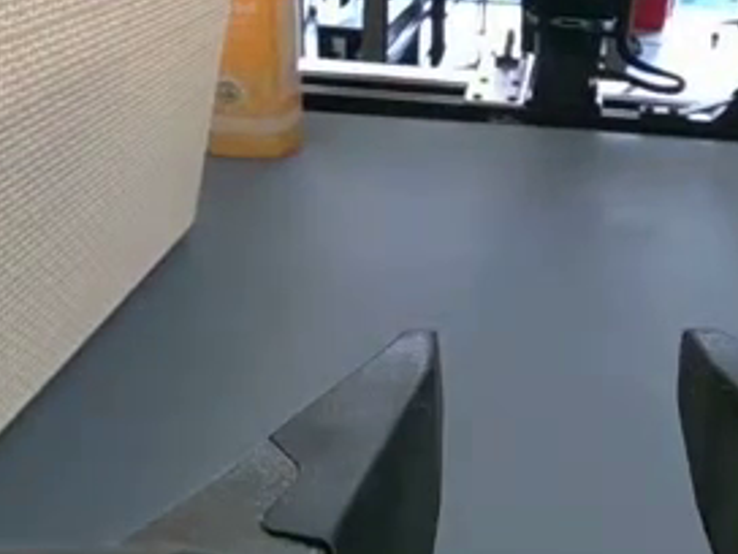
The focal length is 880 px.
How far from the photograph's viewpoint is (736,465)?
85 millimetres

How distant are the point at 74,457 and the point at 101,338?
8.9 cm

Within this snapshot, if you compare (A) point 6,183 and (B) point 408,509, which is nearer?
(B) point 408,509

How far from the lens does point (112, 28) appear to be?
1.254 ft

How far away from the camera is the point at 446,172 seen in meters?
0.642

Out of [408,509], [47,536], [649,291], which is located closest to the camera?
[408,509]

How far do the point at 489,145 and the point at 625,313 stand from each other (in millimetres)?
275

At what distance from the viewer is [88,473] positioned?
355mm

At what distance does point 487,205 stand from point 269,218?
0.144 m

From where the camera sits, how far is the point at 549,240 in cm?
54.1

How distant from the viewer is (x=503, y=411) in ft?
1.260

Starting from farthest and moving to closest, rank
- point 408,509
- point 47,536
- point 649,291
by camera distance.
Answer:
point 649,291
point 47,536
point 408,509

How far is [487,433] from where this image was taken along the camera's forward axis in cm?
37.1

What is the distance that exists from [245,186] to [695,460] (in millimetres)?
540

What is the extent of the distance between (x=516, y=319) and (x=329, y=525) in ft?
1.313

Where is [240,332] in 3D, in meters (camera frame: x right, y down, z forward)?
(-0.061, 0.026, 0.443)

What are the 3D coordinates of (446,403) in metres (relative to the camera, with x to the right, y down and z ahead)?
(0.035, 0.055, 0.390)

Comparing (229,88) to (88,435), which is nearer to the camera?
(88,435)

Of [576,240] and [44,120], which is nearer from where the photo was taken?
[44,120]

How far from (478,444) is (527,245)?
19.6 centimetres

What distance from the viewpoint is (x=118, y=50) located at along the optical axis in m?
0.391

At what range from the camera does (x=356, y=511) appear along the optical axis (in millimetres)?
65

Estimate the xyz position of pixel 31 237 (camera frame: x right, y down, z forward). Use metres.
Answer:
(-0.134, -0.017, 0.371)
